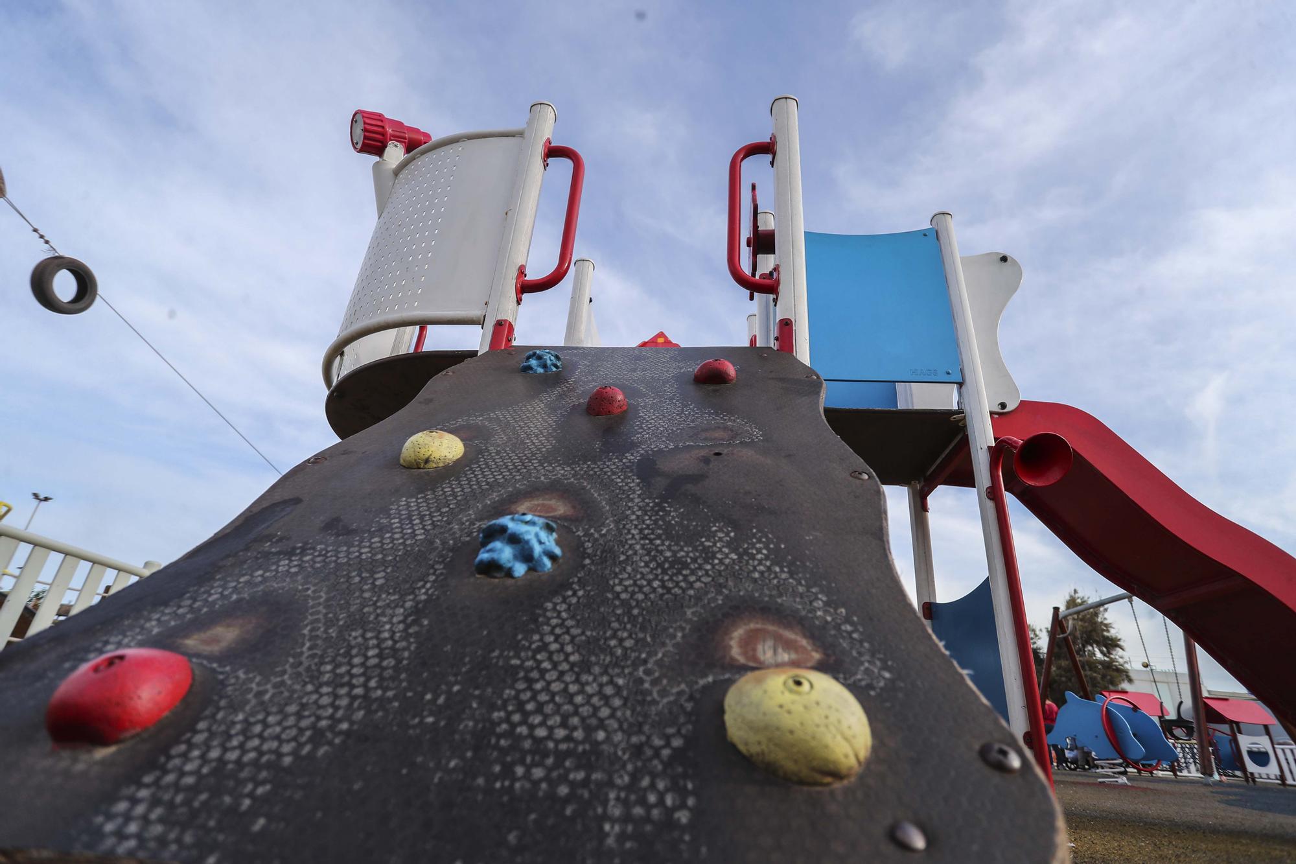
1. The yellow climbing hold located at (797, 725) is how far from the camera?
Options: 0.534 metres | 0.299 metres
0.534 metres
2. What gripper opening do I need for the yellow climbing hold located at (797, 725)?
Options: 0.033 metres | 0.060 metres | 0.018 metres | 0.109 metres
0.109 metres
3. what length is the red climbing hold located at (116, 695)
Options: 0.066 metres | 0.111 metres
0.111 metres
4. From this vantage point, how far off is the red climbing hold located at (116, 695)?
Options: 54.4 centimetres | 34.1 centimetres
54.4 centimetres
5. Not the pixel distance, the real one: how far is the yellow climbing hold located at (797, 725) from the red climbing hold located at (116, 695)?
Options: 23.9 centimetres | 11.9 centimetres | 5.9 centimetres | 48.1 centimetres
48.1 centimetres
